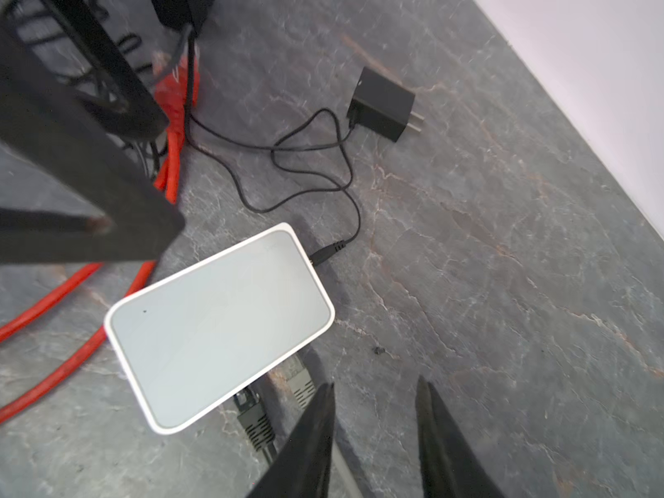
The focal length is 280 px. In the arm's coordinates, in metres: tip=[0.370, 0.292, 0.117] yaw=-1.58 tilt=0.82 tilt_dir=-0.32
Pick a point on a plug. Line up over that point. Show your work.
Plug: pixel (380, 109)
Where the gripper would land: (324, 367)
Offset right in the image ≈ 0.031 m
Offset up in the image ≈ 0.179 m
Image right, in the arm's axes = (cos(yaw), sin(yaw)) = (cos(-1.58), sin(-1.58)) = (-0.009, -1.000)
Image up, in the arm's axes = (-sin(yaw), cos(yaw)) = (1.000, -0.009)
Move = offset right × image right + offset up × image up = 0.031 × (-0.009, -1.000) + 0.179 × (1.000, -0.009) = (0.179, -0.033) m
Goal = tip + move = (0.370, 0.292) + (0.179, -0.033) = (0.549, 0.259) m
Distance to move = √(0.179² + (-0.033)²) = 0.182 m
Lined up before the move (within 0.02 m)? 0.182 ≥ 0.02, so no
